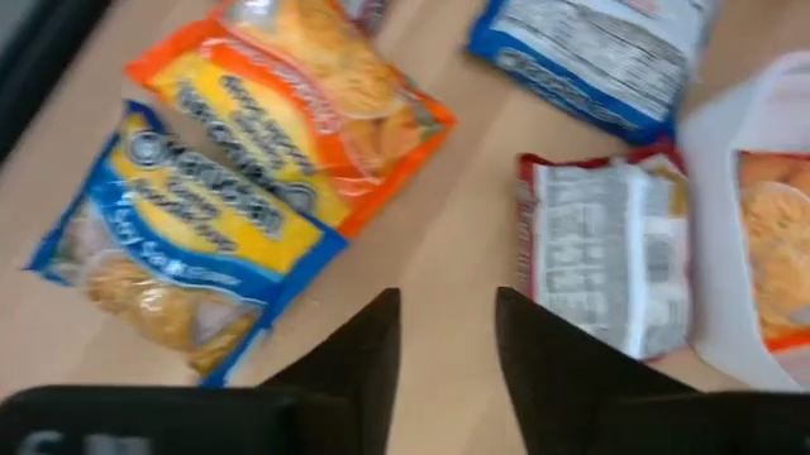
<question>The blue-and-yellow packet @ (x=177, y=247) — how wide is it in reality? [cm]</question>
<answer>9.5 centimetres</answer>
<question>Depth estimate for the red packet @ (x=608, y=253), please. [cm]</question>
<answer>Approximately 23.9 centimetres.</answer>
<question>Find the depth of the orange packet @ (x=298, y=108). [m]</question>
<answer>It's 0.219 metres away.</answer>
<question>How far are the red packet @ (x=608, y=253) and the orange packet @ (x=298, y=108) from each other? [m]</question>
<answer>0.194 metres or so.</answer>
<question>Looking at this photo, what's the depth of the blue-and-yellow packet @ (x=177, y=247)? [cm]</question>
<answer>Its depth is about 21.4 centimetres.</answer>
